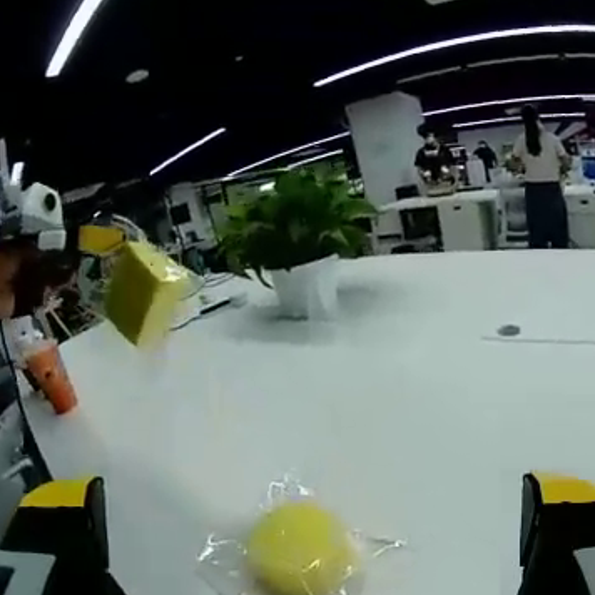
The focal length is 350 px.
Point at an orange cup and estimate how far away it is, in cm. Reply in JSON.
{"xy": [45, 366], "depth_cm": 59.4}
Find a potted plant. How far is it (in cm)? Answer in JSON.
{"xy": [289, 233], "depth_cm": 70.1}
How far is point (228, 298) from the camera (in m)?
1.200
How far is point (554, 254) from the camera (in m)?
0.912
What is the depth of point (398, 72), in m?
3.965
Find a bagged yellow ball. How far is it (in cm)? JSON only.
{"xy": [301, 550], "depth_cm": 22.3}
